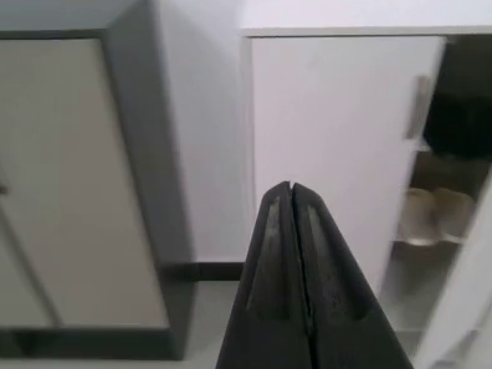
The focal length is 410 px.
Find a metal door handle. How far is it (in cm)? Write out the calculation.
Position in the image: (424, 80)
Opposite edges: (414, 137), (425, 76)
Span in the image = √((425 − 414)² + (137 − 76)²) = 62 px
Physical span ≈ 9.4 cm
Distance = focal length × physical span ÷ span in the image = 410 × 9.4 ÷ 62 = 62.2 cm
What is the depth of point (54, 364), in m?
1.060
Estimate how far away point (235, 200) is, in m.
1.101
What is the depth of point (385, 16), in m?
0.574
